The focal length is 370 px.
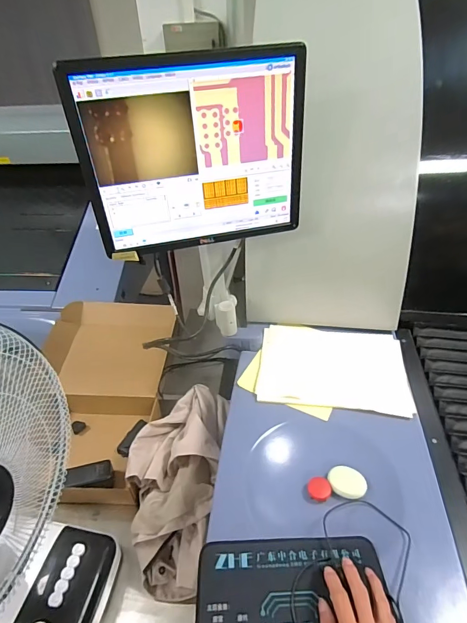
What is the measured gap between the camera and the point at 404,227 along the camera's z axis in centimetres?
77.8

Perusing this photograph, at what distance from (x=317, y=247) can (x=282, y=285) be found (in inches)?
4.93

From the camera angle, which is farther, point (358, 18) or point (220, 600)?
point (358, 18)

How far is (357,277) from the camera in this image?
2.853ft

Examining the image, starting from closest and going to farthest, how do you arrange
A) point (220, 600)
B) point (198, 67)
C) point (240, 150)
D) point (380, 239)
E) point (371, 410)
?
point (220, 600), point (198, 67), point (240, 150), point (371, 410), point (380, 239)

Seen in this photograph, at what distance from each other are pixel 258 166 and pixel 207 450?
0.588 metres

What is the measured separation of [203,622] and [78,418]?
71.7cm

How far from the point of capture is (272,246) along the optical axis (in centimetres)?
86.9

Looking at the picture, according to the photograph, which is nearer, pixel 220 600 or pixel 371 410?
pixel 220 600

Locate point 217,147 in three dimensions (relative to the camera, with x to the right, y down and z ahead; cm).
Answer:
(-2.7, -27.5, 62.1)

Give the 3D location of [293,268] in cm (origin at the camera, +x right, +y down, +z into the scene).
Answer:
(14.4, -10.3, 89.3)

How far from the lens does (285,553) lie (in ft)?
1.764

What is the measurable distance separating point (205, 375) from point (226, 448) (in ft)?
2.599

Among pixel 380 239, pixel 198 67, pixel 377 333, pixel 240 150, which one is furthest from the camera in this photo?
pixel 377 333

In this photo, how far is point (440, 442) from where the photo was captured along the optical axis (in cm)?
67.5

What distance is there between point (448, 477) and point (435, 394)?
7.13 inches

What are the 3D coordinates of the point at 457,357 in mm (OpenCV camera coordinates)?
(512, 104, 846)

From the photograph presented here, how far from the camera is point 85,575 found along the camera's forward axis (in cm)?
72.0

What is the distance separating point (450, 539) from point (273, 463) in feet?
0.917

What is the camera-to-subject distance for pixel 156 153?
0.608 m

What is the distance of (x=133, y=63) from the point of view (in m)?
0.550

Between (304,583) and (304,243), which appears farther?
(304,243)

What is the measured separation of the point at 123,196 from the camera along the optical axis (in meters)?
0.632
